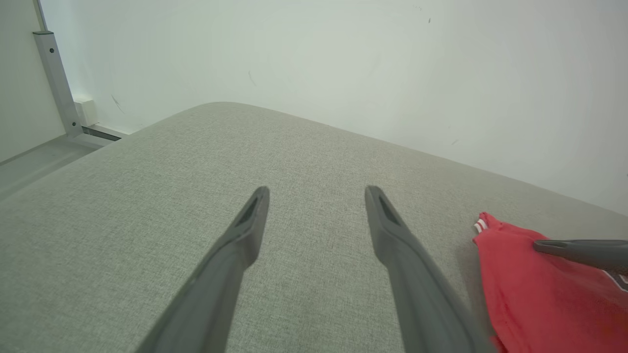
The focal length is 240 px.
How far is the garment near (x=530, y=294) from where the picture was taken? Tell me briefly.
Estimated at 0.199 m.

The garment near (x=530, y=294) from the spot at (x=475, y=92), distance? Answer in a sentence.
I'd say 0.529 m.

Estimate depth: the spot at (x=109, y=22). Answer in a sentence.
Its depth is about 0.609 m.

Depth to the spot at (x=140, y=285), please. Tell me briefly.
0.176 m from the camera.

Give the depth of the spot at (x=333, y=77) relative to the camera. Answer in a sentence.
That's 0.600 m.

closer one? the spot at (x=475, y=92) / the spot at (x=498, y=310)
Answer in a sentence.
The spot at (x=498, y=310) is closest.

